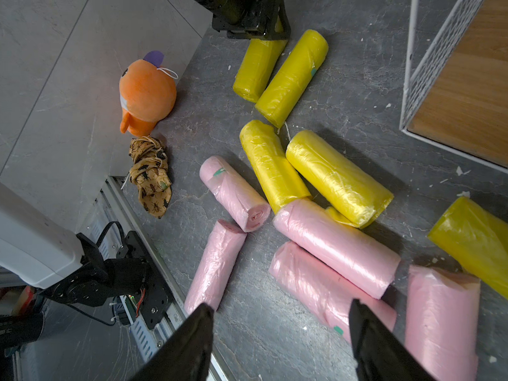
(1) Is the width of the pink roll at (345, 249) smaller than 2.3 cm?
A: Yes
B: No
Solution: B
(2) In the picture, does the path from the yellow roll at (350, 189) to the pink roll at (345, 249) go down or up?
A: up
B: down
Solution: B
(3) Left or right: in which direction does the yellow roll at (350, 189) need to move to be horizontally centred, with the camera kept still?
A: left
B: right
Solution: A
